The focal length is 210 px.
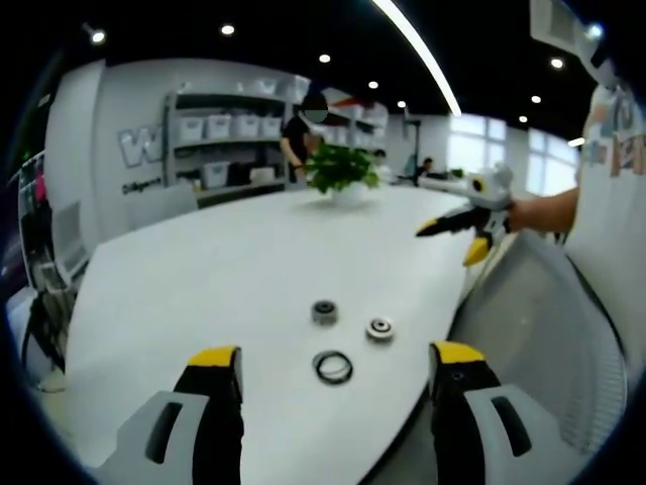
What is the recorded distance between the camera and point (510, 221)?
0.898ft

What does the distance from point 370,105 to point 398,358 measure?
467.4 centimetres

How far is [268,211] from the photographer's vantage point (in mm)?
937

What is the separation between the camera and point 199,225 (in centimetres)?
76.5

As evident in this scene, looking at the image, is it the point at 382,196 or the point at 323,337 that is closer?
the point at 323,337

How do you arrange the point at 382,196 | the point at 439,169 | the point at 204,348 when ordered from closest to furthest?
the point at 204,348 < the point at 382,196 < the point at 439,169

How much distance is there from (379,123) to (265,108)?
2652 mm

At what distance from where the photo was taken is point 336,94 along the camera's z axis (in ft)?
11.204

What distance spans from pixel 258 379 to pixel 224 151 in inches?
113.59

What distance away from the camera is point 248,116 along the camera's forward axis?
6.130 ft

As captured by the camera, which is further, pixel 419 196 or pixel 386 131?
pixel 386 131

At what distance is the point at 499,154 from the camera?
3362mm

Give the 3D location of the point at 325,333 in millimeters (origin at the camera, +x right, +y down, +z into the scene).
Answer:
(-8, 125, 297)

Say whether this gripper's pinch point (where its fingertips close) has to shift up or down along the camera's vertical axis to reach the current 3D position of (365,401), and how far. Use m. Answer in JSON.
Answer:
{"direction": "down", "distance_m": 0.115}

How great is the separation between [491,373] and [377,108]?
494.4 cm

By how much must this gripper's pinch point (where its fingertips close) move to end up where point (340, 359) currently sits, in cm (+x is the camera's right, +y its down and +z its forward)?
(0.9, 8.7, 14.1)

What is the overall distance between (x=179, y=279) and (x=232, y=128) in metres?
2.143

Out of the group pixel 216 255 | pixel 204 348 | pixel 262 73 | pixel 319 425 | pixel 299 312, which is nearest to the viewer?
pixel 319 425

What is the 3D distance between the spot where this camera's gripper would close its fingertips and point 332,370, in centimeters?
15.6

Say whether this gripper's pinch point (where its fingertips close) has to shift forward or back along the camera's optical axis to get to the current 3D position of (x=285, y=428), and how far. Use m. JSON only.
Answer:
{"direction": "forward", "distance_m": 0.047}

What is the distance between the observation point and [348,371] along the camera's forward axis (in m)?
0.234

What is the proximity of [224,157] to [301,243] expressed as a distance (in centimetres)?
251.1

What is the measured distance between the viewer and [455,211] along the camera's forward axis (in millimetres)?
337

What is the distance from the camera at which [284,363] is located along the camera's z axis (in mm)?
246

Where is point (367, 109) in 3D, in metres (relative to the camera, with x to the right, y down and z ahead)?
(0.737, -2.773, 3.622)

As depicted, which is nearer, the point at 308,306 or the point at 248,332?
the point at 248,332

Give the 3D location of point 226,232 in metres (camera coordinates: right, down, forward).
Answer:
(-0.362, -0.053, 0.683)
